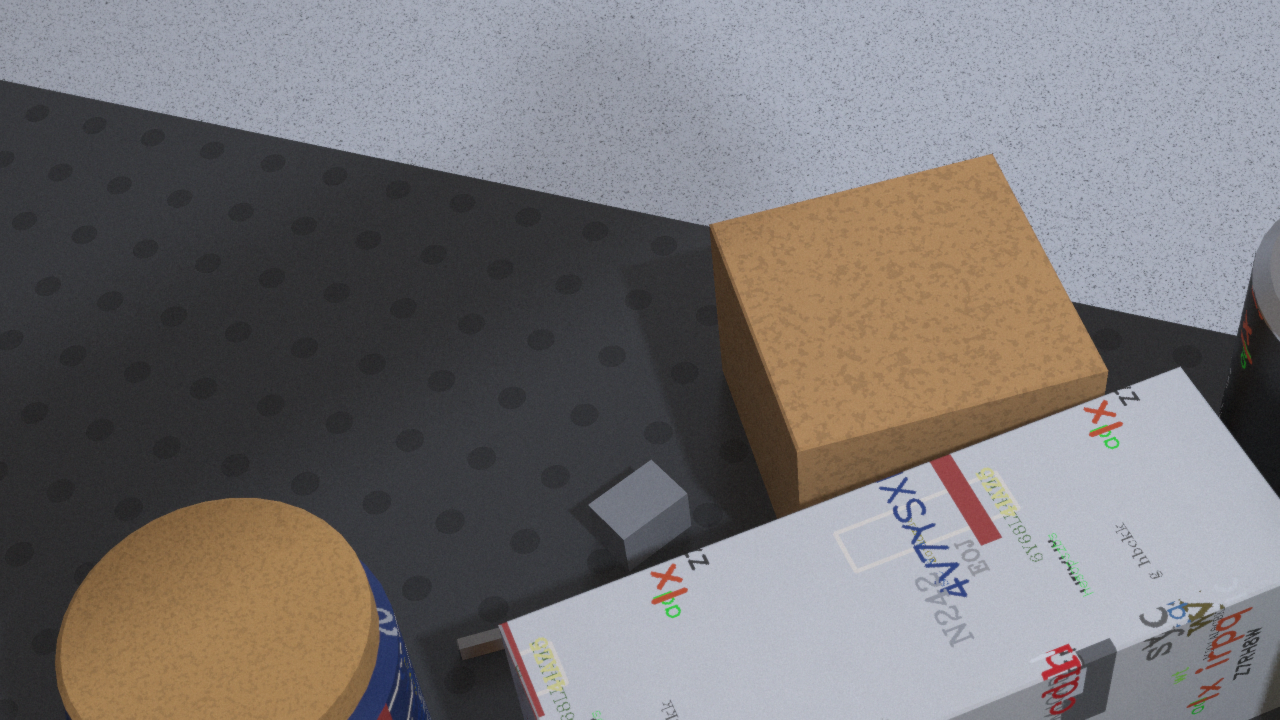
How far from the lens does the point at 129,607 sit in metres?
0.498

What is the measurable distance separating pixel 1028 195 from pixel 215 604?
49.04 inches

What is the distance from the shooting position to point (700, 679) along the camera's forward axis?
50.6 centimetres

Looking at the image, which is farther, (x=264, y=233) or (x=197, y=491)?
(x=264, y=233)

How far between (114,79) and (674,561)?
1441 millimetres

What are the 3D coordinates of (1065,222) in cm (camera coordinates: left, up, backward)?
(-35.2, 11.4, -162.4)

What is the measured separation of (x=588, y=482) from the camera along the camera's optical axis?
642mm

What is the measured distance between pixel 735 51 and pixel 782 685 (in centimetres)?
133.9

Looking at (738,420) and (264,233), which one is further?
(264,233)

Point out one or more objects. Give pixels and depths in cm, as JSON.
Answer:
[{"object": "box", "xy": [892, 329], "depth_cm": 57.5}]

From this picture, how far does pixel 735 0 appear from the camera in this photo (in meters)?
1.835

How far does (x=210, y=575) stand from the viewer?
1.646 ft

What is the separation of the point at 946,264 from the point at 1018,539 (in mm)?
101

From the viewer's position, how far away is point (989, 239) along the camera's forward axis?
594 millimetres

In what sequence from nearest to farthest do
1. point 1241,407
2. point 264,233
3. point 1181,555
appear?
point 1181,555
point 1241,407
point 264,233

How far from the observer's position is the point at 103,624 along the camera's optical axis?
19.50 inches

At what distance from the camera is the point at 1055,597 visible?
0.512 m

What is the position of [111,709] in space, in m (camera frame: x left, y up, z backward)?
(0.129, -0.085, -0.479)
